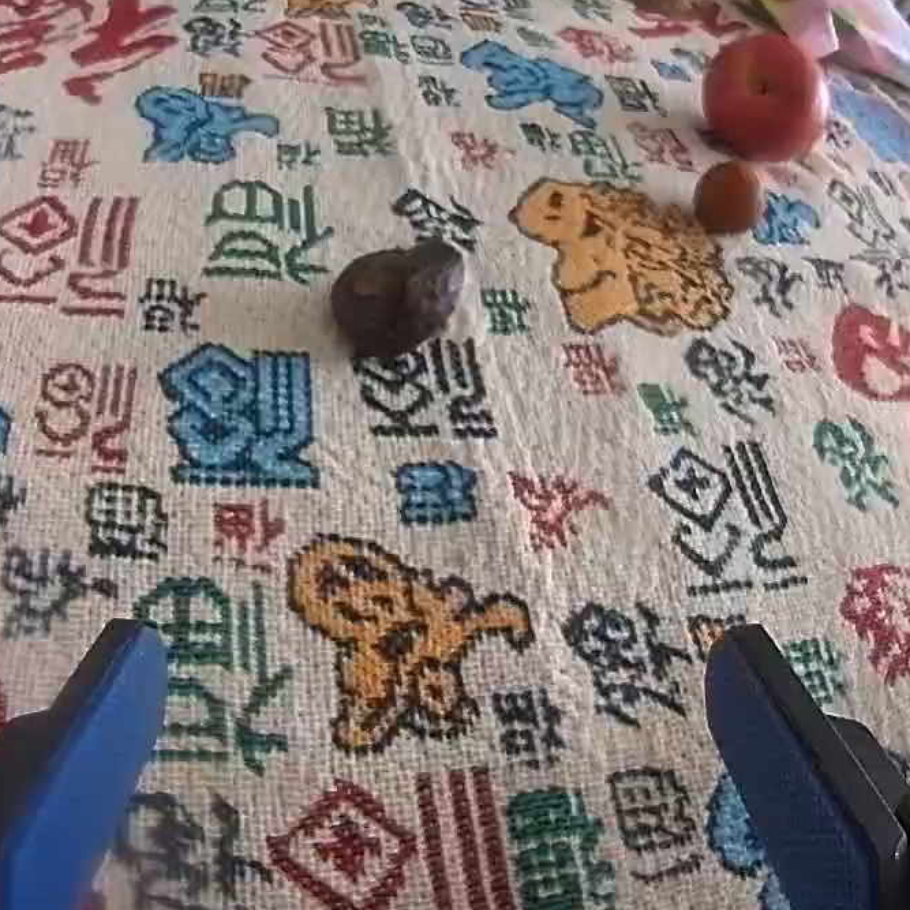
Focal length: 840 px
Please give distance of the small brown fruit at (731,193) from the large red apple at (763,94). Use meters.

0.081

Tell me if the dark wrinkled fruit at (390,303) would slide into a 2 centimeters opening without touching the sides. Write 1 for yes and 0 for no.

0

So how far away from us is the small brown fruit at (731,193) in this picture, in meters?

0.335

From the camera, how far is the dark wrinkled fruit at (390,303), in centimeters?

24.5

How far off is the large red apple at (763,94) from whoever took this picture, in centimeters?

37.2

